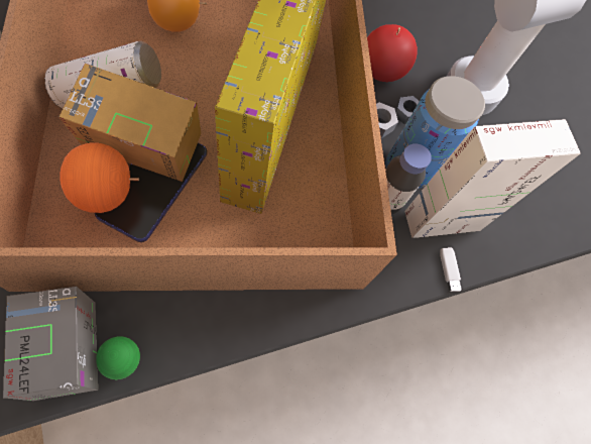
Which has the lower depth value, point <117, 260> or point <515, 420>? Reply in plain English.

Looks like point <117, 260>.

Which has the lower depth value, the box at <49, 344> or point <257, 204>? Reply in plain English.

Looks like the box at <49, 344>.

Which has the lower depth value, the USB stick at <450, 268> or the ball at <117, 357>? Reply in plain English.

Looks like the ball.

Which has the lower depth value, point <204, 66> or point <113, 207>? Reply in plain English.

Looks like point <113, 207>.

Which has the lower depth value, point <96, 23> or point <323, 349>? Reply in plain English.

Looks like point <96, 23>.

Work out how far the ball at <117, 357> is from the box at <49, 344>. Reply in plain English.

Around 6.3 centimetres.

